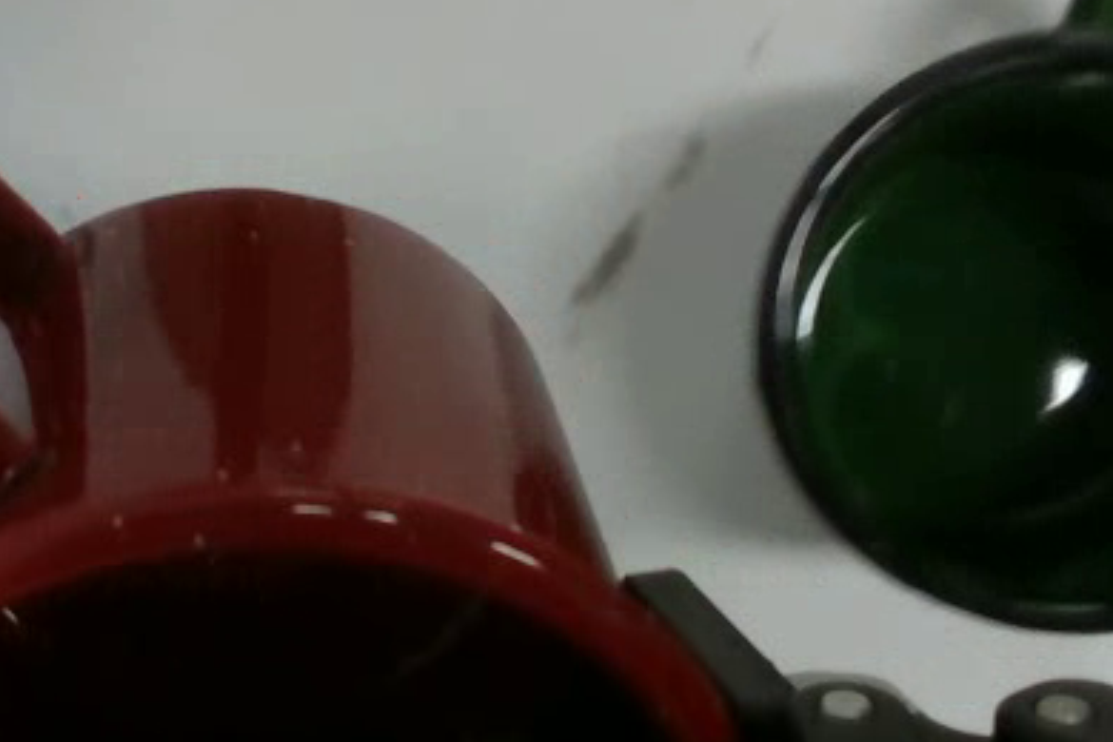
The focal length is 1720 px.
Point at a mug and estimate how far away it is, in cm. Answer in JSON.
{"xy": [1014, 338], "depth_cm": 32.6}
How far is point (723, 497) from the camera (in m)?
0.35
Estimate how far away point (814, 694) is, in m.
0.16
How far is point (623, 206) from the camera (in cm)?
34.8
